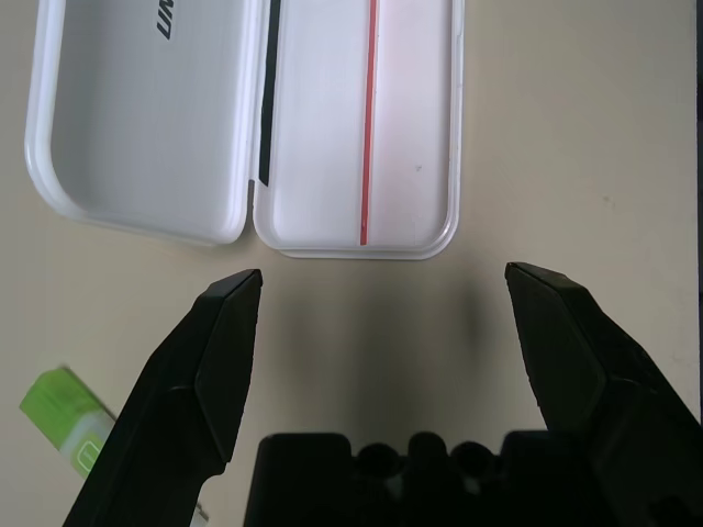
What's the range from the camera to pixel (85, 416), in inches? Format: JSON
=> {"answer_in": 8.0}
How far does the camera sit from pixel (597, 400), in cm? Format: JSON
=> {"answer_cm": 7.4}
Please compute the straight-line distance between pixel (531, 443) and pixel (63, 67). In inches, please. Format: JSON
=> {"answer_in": 5.5}
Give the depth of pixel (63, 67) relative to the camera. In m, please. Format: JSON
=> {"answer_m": 0.113}
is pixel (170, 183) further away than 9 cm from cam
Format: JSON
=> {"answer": true}
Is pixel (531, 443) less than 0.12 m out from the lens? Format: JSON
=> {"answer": true}
